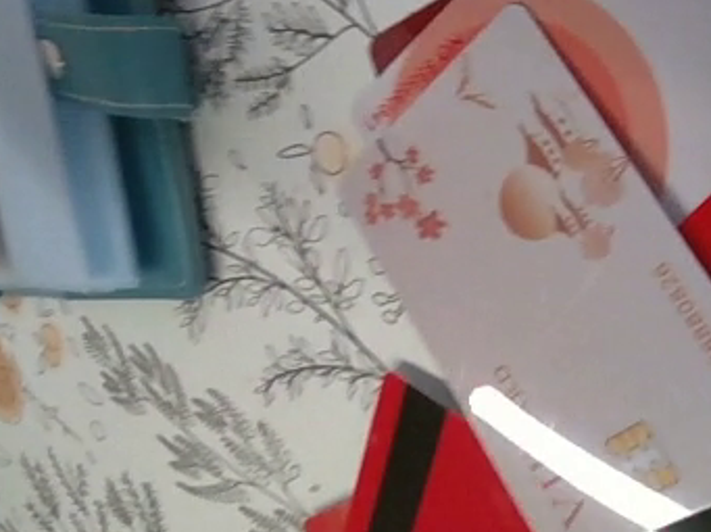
Physically, the pale VIP card near column 607, row 372 is about 3.3 in in length.
